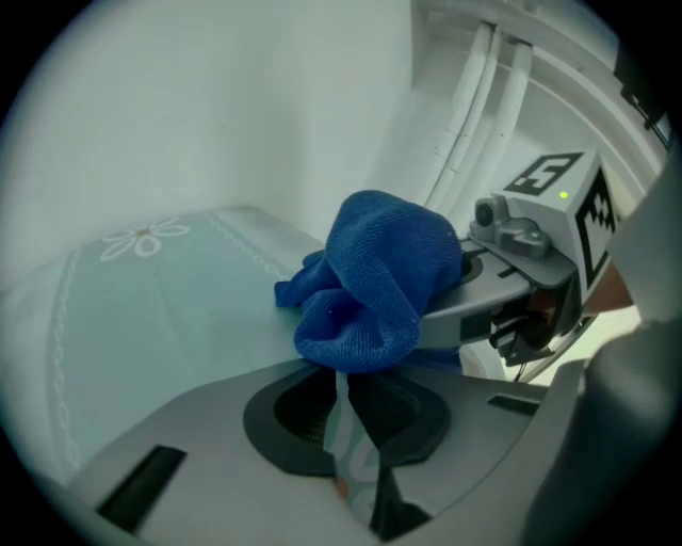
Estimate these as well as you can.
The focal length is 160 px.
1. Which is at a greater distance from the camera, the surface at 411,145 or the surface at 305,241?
The surface at 411,145.
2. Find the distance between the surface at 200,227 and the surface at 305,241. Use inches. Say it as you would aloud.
Eight inches.
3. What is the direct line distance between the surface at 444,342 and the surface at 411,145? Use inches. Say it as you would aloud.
Thirty-eight inches.
